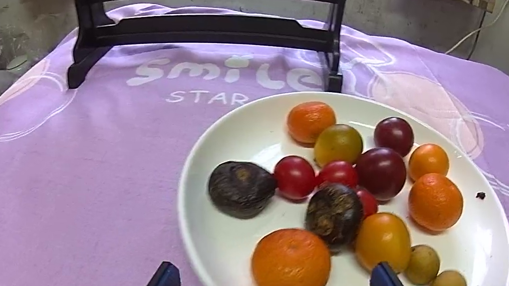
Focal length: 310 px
[INFO] more distant of the orange fruit at (291, 262) / the purple cloth: the purple cloth
[INFO] the red tomato at (293, 174) aperture needed: 28 mm
